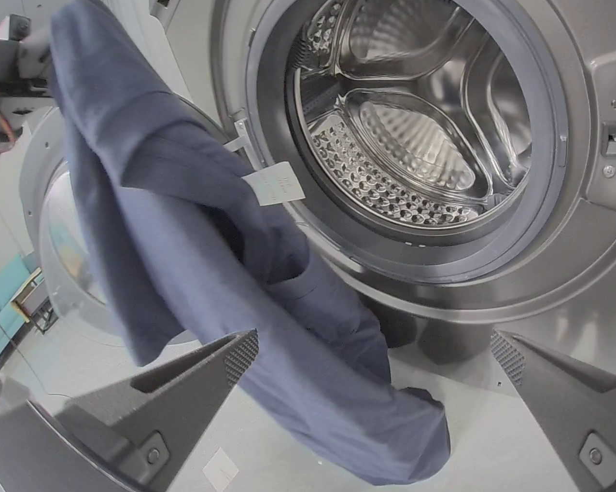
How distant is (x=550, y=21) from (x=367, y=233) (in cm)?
30.3

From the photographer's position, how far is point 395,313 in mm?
350

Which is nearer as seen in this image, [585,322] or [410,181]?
[585,322]

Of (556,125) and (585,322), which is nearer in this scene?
(556,125)

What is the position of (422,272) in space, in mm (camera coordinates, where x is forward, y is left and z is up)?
(258, -124, -32)

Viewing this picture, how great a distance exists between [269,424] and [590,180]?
0.682 metres

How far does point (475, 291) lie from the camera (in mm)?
218

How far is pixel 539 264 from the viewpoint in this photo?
0.489 feet

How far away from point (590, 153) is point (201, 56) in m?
0.416

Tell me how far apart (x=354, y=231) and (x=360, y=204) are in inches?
2.00

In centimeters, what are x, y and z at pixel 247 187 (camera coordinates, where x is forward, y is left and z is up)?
(16.1, 4.0, 3.7)

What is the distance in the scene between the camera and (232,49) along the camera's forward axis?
23.4 cm

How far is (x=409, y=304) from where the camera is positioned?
0.309m

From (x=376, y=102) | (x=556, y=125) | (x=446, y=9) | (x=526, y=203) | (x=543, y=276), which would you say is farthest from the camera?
(x=376, y=102)

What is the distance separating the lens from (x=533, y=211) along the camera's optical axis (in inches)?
5.02

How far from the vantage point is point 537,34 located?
0.063 metres

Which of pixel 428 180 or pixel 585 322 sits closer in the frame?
pixel 585 322

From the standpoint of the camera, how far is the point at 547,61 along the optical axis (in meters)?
0.068

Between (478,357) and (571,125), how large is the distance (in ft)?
1.060

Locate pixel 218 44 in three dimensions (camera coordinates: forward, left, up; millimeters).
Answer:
(238, 120, 229)

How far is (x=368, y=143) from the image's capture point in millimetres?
494

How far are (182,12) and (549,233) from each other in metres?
0.471

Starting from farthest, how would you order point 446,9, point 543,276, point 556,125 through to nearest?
point 446,9 → point 543,276 → point 556,125
